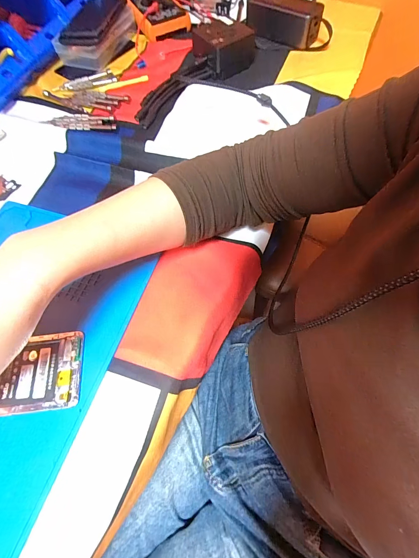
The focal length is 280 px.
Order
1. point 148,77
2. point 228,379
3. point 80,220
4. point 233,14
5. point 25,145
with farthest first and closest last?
point 233,14
point 148,77
point 25,145
point 228,379
point 80,220

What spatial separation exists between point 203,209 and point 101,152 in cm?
22.7

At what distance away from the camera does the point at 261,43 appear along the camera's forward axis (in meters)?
0.49

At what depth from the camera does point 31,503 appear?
23.8 cm

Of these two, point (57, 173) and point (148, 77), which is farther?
point (148, 77)

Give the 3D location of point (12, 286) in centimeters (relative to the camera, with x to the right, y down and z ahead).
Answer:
(-12.7, 0.5, 18.5)

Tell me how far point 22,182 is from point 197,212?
0.941ft

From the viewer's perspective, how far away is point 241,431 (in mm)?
328

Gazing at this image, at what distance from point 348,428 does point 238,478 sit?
231 millimetres

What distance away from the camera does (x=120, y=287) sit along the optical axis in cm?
31.0

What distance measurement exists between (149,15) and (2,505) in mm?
720

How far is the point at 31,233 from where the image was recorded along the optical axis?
20.6 cm

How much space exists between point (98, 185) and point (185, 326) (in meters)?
0.23

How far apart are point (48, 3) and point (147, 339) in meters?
0.60

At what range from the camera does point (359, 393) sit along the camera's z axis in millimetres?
177

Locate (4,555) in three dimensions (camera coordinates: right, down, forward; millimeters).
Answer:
(-158, 214, 222)

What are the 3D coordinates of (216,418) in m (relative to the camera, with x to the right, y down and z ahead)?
(0.010, 0.187, 0.375)

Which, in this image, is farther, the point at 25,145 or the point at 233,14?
the point at 233,14

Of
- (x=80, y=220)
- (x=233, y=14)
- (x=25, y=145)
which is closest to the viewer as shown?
(x=80, y=220)

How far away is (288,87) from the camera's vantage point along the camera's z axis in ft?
1.41

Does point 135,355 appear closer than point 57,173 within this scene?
Yes

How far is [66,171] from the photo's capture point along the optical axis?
1.285ft

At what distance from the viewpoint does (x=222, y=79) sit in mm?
467
